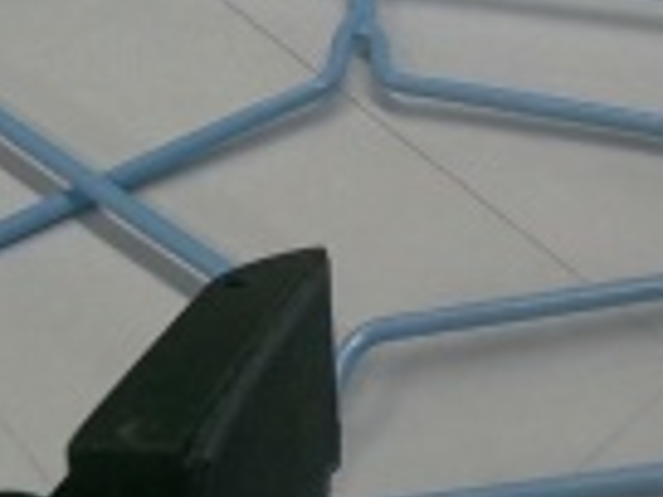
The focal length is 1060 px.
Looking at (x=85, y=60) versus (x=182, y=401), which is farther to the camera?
(x=85, y=60)

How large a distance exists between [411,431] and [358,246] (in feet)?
0.138

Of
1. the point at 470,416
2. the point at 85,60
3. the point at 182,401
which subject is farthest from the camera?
the point at 85,60

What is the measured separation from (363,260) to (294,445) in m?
0.118

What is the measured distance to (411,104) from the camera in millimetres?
228

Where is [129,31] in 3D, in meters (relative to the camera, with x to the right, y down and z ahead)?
(-0.044, -0.049, 0.258)

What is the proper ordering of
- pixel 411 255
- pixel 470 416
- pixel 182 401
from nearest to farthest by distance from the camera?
pixel 182 401 → pixel 470 416 → pixel 411 255

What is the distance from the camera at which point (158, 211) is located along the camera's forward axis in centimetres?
21.8

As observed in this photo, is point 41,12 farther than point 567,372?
Yes

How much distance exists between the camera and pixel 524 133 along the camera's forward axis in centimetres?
21.7

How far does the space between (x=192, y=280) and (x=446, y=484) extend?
66mm

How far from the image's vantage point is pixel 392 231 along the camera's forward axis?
0.208 meters

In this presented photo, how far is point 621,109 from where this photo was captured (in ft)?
0.696

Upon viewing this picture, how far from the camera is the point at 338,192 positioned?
0.712ft

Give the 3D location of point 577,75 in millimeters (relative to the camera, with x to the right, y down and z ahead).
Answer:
(53, -38, 225)

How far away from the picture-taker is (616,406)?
175mm

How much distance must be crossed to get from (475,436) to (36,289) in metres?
0.090

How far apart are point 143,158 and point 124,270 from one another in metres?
0.026

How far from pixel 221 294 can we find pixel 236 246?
120mm

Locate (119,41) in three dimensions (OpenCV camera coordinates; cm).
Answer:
(-4.6, -4.7, 25.6)

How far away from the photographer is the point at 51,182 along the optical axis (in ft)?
0.763

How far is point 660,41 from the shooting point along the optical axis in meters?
0.227

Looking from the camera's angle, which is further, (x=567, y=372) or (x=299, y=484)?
(x=567, y=372)
